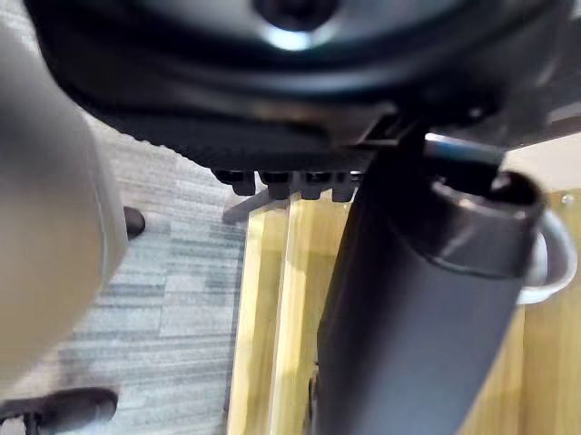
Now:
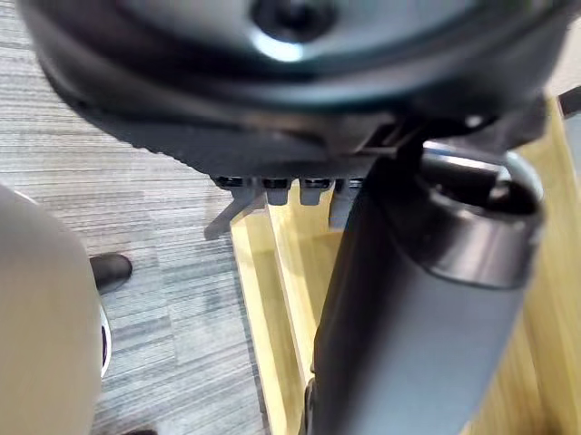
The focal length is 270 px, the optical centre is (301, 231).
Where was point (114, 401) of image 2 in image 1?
[88, 353]
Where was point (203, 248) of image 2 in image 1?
[217, 230]
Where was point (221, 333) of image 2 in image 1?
[210, 318]
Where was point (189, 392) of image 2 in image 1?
[160, 367]
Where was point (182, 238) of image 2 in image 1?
[201, 214]
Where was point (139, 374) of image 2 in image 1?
[119, 334]
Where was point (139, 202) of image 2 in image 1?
[170, 167]
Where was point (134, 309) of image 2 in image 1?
[134, 269]
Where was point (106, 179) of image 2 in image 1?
hidden
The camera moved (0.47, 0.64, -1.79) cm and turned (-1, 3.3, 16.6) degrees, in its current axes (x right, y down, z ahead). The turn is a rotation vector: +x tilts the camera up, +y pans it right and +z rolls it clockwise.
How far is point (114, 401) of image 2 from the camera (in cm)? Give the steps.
Same point in image 1: (88, 353)
Lens distortion: small
Without the rotation = (88, 353) rotated by (1, -3.3, -16.6) degrees = (110, 412)
Parallax in y = 412 − 401 = 11 px
Pixels from centre = 412 − 231 = 181 px
Depth = (focal length × move down − pixels from centre × move ahead) ÷ parallax = (270 × 0.64 − 181 × (-1.79)) ÷ 11 = (172.8 − (-323.99)) ÷ 11 = 496.79 ÷ 11 = 45.2 cm
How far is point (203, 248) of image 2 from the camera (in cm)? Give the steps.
Same point in image 1: (217, 230)
Lens distortion: small
Without the rotation = (217, 230) rotated by (1, -3.3, -16.6) degrees = (203, 252)
Parallax in y = 252 − 248 = 4 px, too small to triangulate
Depth by eye ≈ 55.9 cm
